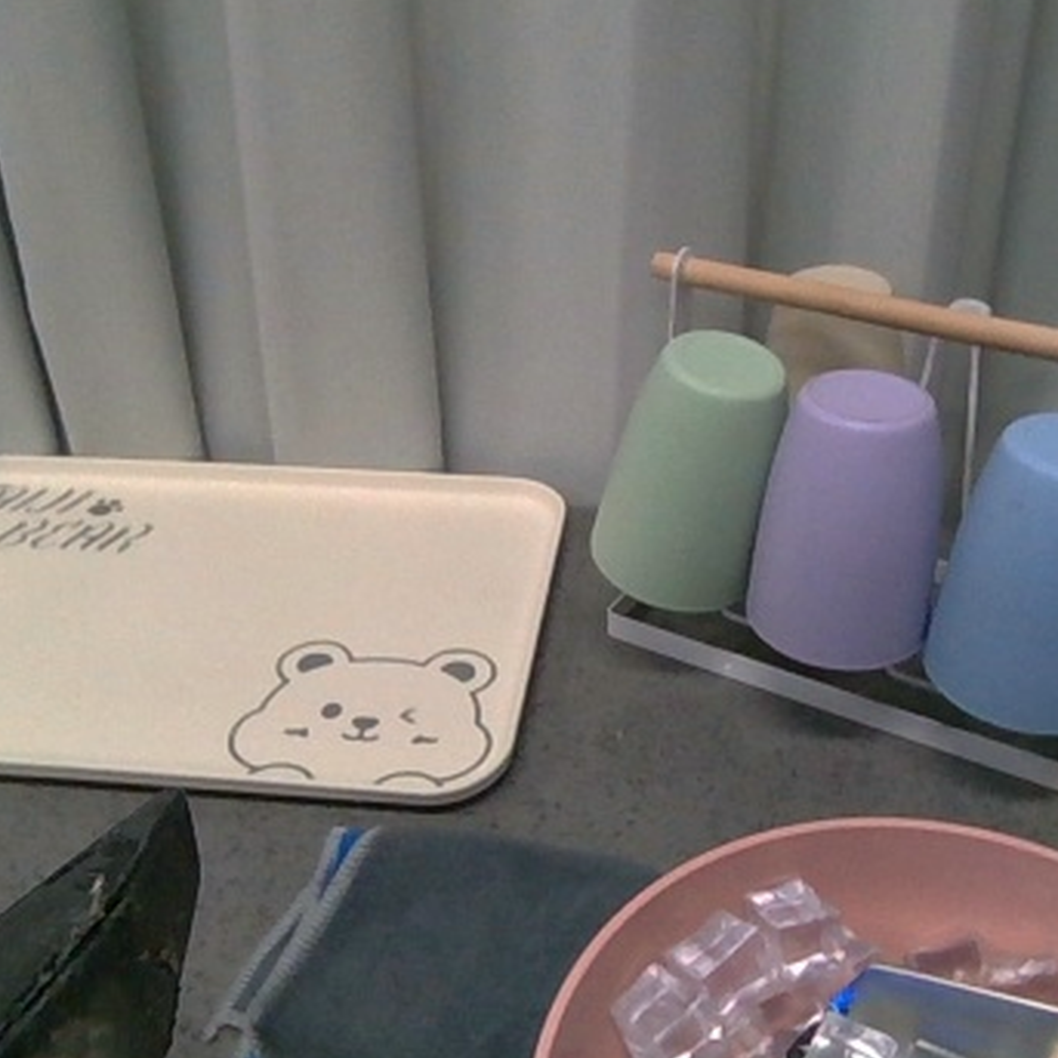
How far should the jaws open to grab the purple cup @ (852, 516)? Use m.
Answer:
Probably around 0.069 m.
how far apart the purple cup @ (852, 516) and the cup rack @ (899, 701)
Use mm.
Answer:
Somewhere around 109 mm.
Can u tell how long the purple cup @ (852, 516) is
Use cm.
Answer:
Maybe 12.2 cm.
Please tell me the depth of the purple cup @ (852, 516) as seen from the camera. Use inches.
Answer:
Maybe 18.6 in.
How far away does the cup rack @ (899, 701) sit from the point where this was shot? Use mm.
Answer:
538 mm, roughly.
